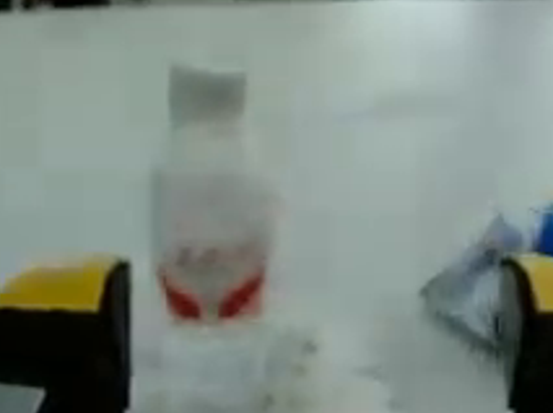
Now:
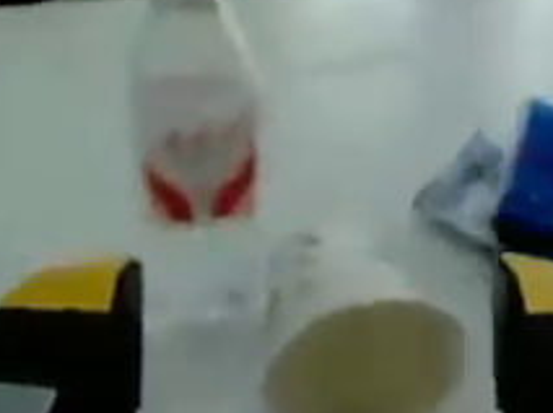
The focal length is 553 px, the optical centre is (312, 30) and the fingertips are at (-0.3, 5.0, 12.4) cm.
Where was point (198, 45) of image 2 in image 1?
[216, 157]
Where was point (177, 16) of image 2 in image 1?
[196, 130]
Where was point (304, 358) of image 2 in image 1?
out of view
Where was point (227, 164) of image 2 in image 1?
[234, 277]
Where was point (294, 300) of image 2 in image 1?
[284, 408]
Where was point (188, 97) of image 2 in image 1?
[202, 207]
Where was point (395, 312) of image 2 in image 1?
out of view
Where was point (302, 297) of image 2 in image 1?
[290, 409]
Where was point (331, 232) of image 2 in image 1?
[329, 338]
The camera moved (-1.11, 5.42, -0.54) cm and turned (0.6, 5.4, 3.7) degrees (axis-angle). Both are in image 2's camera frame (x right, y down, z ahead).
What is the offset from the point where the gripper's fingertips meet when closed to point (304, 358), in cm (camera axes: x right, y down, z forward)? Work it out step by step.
In image 1: out of view, so can't triangulate
Depth ≈ 15.6 cm
Right of the camera ≈ -0.2 cm
Down from the camera ≈ 10.6 cm
Offset = (right, down, depth) - fingertips = (-0.2, 10.6, 15.6) - (-0.3, 5.0, 12.4) = (0.1, 5.6, 3.2) cm
Would the fingertips close on that exact spot? no
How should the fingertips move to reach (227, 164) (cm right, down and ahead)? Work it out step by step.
In image 1: (234, 277)
Lens distortion: too large to triangulate
Depth ≈ 21.4 cm
Right of the camera ≈ -3.4 cm
Down from the camera ≈ 5.4 cm
Offset = (right, down, depth) - fingertips = (-3.4, 5.4, 21.4) - (-0.3, 5.0, 12.4) = (-3.1, 0.4, 9.0) cm
Would the fingertips close on that exact spot? no
